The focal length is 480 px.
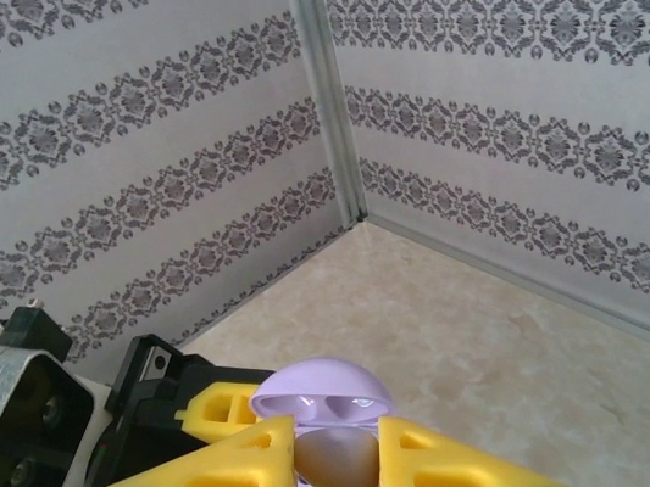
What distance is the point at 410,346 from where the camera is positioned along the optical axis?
2.080 ft

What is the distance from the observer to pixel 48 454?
14.2 centimetres

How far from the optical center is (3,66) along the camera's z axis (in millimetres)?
546

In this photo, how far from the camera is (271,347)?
2.270ft

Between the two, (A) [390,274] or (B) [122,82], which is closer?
(B) [122,82]

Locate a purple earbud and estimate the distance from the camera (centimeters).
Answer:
(342, 462), 8.7 centimeters

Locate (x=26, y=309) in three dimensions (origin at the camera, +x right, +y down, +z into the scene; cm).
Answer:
(-9.3, 2.1, 15.0)

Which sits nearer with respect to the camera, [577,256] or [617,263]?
[617,263]

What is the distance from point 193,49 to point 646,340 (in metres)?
0.693

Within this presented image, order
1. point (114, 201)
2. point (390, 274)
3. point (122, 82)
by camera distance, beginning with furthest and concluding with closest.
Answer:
point (390, 274) → point (114, 201) → point (122, 82)

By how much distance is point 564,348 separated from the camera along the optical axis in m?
0.572

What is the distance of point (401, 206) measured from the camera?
86.0 centimetres

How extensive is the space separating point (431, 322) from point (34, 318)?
0.570m

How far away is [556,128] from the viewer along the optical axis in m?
0.554

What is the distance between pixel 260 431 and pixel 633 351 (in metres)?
0.603

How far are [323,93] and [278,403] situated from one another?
0.727m

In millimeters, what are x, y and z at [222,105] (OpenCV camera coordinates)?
(-153, -206, 725)

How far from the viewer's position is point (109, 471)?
0.551ft
